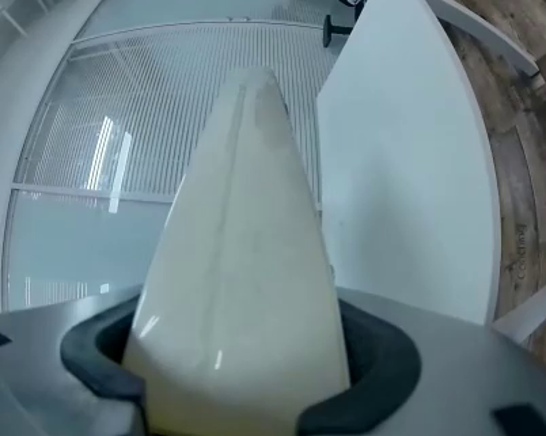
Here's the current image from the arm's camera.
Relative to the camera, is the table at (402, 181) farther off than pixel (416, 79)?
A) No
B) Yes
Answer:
B
